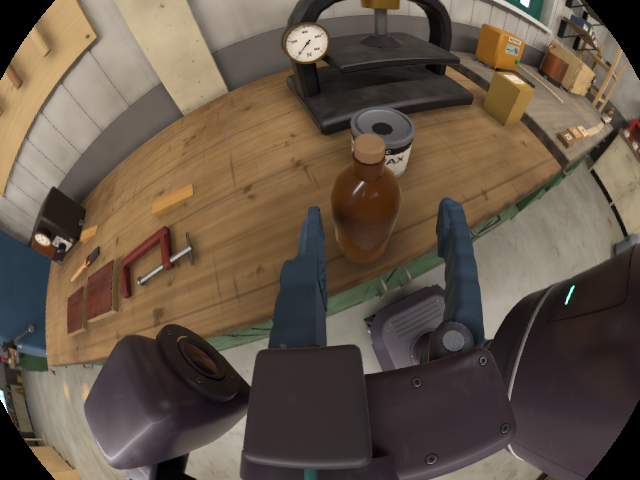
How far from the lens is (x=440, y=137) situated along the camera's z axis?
0.35 meters

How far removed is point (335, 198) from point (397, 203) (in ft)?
0.17

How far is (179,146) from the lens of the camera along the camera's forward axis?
46.6 cm

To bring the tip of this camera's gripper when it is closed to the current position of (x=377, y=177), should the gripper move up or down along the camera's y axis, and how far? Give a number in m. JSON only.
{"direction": "up", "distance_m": 0.029}

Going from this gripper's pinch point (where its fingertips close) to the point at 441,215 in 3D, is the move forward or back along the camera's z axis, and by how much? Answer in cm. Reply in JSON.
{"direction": "back", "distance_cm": 4.5}

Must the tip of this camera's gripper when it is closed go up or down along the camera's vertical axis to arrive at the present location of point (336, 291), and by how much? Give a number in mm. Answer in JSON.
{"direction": "down", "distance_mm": 87}

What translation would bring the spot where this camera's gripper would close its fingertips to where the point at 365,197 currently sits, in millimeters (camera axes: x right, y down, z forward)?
(32, -15, -45)

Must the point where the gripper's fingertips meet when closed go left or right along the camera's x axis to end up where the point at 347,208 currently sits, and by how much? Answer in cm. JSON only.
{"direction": "right", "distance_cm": 2.0}

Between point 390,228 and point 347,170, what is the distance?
0.07m

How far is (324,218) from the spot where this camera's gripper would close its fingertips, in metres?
0.11

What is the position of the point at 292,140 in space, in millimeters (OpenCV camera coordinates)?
(-54, -195, 388)

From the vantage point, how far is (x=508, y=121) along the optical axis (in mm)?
335

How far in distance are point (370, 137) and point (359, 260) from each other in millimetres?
160

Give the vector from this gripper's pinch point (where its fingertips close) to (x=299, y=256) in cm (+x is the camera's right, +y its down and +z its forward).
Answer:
(-1.6, 2.8, -6.5)

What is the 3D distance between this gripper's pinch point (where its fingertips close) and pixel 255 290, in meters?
0.15

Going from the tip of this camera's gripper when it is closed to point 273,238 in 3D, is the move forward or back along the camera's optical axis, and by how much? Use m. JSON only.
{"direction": "forward", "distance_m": 0.105}

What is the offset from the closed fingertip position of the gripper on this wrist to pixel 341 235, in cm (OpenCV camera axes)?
(2.0, 1.2, 1.9)

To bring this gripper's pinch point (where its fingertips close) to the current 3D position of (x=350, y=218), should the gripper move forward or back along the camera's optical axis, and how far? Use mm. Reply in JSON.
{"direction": "back", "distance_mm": 28}

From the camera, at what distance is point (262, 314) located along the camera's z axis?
268 mm

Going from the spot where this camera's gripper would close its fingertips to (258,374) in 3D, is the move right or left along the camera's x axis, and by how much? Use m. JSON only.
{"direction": "left", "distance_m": 0.020}
